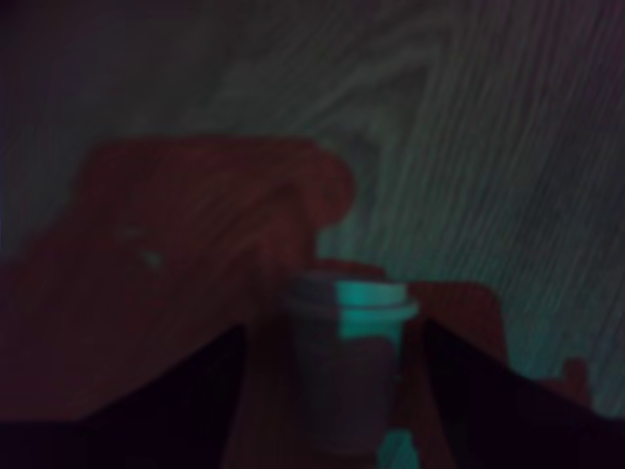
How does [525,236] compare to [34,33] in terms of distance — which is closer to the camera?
[525,236]

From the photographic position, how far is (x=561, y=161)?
0.141 metres

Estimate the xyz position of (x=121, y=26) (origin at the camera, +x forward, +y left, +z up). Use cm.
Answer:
(15.6, 6.8, 7.5)

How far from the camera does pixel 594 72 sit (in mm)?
144

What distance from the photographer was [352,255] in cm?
14.0

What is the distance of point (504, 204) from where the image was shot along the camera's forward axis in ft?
0.458

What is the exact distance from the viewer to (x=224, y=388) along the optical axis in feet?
0.347

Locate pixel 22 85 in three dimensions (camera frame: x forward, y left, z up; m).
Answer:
(0.155, 0.103, 0.054)

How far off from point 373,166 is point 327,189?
17 millimetres

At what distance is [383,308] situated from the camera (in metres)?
0.112

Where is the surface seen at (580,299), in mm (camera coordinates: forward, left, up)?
(134, -80, -19)

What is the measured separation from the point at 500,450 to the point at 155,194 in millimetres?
121

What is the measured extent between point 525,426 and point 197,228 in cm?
10.8

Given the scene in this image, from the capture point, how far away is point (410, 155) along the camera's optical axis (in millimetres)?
144

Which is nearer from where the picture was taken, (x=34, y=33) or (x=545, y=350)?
(x=545, y=350)

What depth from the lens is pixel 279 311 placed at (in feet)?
0.456

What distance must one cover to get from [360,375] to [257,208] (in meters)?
0.063

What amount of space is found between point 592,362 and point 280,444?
96 millimetres

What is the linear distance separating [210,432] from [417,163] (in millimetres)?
99

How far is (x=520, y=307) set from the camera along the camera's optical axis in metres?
0.135
